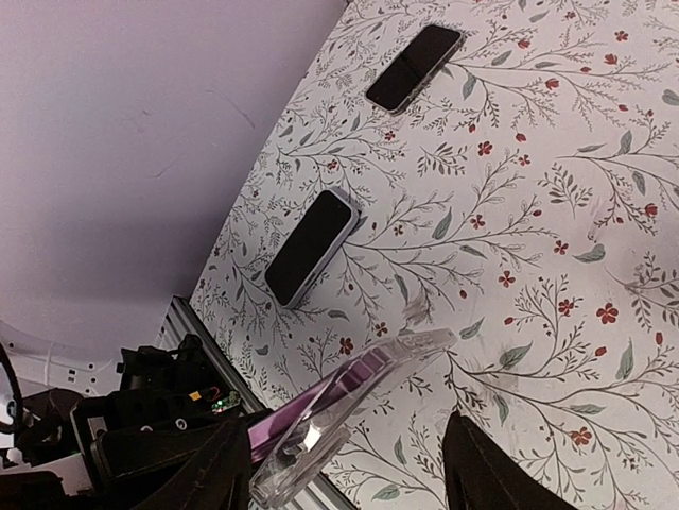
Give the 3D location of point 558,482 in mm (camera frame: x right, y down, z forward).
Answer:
(167, 176, 205)

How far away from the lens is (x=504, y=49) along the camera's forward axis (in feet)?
1.14

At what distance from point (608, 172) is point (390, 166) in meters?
0.24

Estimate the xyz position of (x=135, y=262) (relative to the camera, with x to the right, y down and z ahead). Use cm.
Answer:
(-37.8, 1.7, 59.3)

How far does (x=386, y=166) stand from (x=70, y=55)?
509 mm

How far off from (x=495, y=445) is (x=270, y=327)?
0.41 meters

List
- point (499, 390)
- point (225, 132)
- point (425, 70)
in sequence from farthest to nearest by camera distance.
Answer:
1. point (225, 132)
2. point (425, 70)
3. point (499, 390)

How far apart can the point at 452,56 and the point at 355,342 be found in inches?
14.22

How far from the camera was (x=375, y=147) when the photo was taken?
43.3 cm

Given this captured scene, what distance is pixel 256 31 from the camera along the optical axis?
0.58 m

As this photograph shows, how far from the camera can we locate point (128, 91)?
0.48m

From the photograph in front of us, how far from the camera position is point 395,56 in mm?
460

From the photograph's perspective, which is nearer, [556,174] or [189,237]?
[556,174]

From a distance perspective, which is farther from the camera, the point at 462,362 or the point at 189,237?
the point at 189,237

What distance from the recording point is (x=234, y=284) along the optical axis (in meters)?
0.54

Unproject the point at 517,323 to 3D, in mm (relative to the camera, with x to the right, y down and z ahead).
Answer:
(145, 58, 270)

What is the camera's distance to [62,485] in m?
0.11

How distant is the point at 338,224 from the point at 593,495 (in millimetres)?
370

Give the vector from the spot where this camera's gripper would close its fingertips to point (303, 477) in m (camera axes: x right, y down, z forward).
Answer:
(-0.015, 0.033, 0.026)

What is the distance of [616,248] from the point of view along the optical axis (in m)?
0.23

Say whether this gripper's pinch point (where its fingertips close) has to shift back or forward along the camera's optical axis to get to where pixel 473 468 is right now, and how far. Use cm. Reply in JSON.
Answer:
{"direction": "back", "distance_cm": 1.9}

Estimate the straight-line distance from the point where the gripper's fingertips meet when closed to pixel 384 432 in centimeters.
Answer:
25.4

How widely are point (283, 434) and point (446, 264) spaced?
0.25 metres

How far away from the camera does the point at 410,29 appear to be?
459mm

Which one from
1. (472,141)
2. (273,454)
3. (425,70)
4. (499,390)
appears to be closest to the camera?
(273,454)

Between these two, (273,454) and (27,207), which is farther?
(27,207)

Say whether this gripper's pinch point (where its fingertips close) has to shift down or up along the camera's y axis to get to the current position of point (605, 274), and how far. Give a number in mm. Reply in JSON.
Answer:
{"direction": "up", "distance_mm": 36}
